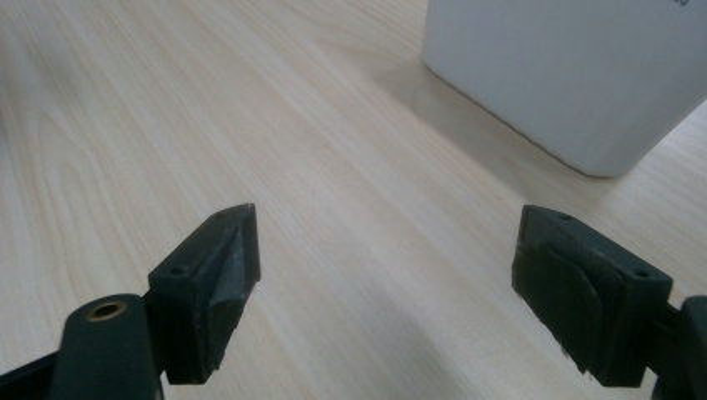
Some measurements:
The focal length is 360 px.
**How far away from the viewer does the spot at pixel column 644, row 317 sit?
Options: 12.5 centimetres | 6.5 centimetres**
6.5 centimetres

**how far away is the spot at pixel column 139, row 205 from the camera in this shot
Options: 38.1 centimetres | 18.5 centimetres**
18.5 centimetres

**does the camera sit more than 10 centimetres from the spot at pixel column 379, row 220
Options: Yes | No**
Yes

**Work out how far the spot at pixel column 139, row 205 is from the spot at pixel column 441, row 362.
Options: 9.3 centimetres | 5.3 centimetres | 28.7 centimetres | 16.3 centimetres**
16.3 centimetres

